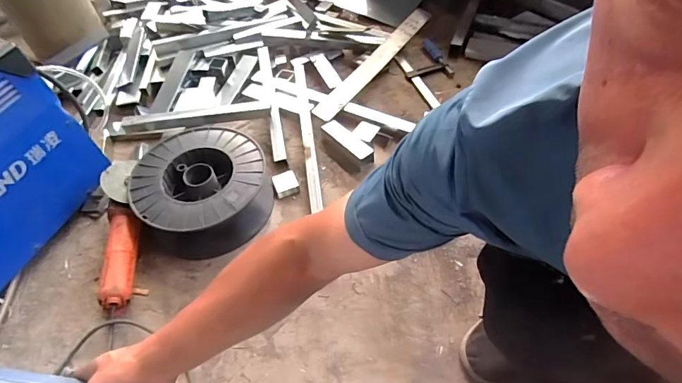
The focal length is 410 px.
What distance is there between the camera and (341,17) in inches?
52.78

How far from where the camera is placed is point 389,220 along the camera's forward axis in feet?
1.128

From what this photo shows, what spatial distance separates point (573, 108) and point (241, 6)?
1344 millimetres

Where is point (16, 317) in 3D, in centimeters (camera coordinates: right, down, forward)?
(-60.1, 23.4, 75.7)

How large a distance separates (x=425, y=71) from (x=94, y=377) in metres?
1.013

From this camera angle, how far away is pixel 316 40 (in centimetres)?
119.7

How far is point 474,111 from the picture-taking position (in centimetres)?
25.0

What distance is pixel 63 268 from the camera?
0.827m

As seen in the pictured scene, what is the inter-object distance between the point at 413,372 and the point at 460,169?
49.2 cm

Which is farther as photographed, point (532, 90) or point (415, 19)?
point (415, 19)

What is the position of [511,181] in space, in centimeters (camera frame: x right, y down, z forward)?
(10.1, -0.6, 24.2)

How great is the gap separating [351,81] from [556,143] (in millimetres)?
913

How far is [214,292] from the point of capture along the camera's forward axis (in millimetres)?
461

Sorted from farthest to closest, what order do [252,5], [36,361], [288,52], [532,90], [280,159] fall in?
[252,5] → [288,52] → [280,159] → [36,361] → [532,90]

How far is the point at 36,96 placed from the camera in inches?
29.60

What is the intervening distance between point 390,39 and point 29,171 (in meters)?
0.936

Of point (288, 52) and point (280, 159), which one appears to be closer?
point (280, 159)

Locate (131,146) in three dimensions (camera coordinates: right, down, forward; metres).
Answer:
(-0.538, -0.116, 1.048)

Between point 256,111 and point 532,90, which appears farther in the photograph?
point 256,111

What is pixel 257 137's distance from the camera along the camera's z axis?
1.039m

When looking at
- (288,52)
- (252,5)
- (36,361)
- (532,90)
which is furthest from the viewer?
(252,5)

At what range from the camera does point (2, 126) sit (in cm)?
71.3

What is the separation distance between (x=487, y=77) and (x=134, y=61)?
1284 millimetres
